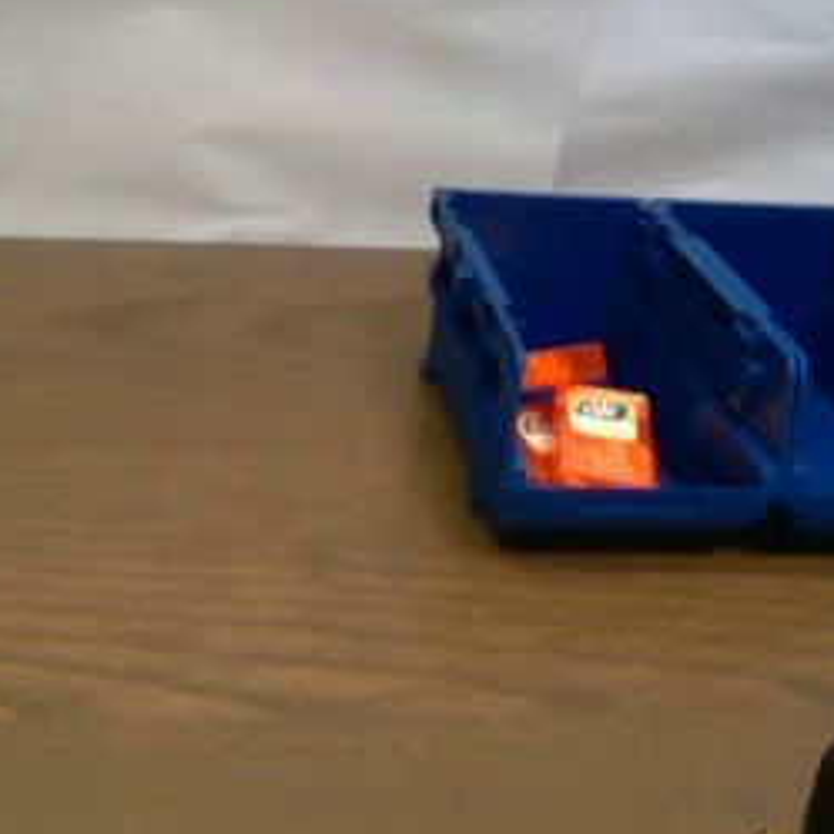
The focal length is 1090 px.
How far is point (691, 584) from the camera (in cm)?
38.9
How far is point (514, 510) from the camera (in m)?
0.385
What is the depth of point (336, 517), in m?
0.412
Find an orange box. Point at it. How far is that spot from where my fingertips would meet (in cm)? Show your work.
Where the fingertips would meet: pixel (265, 803), depth ≈ 9.6 cm
Orange box: pixel (601, 417), depth ≈ 41.4 cm
Ahead = object depth − fingertip depth = 41.4 − 9.6 = 31.8 cm
Right of the fingertips ≈ 12.9 cm
Down from the fingertips ≈ -3.0 cm
Total distance = √(ahead² + right² + down²) = √(31.8² + 12.9² + (-3.0)²) = 34.4 cm
